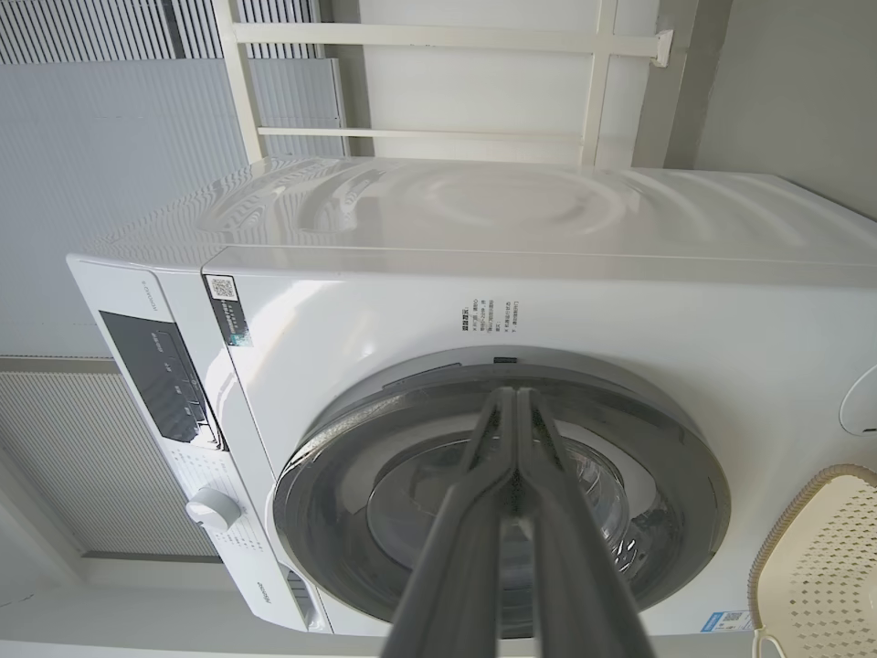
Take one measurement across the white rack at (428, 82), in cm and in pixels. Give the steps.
Actual size ≈ 76.8 cm
Endpoints: (229, 82), (606, 82)
Size in pixels = 606 − 229 = 377 px
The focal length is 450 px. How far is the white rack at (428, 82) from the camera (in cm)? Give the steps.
Depth = focal length × actual size ÷ size in pixels = 450 × 76.8 ÷ 377 = 91.7 cm
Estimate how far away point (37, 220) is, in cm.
111.4
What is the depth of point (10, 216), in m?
1.11
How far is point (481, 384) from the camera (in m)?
0.33
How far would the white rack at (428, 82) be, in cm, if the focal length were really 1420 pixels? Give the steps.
Depth = focal length × actual size ÷ size in pixels = 1420 × 76.8 ÷ 377 = 289.3 cm
